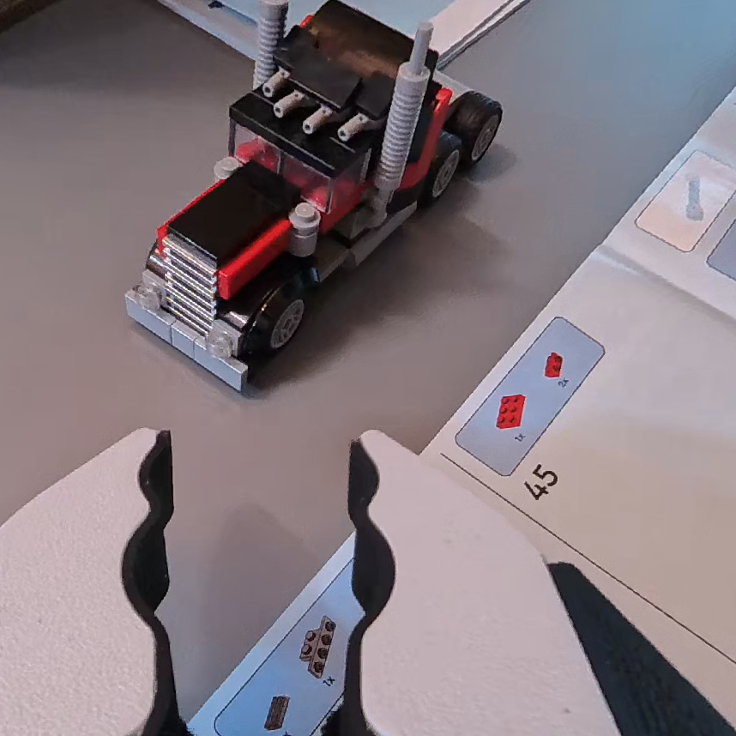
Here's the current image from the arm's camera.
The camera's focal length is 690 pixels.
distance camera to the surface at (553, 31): 12.5 in
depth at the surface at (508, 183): 10.1 in
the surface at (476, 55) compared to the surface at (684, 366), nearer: the surface at (684, 366)
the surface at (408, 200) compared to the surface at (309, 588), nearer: the surface at (309, 588)
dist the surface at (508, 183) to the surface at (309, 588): 6.3 in
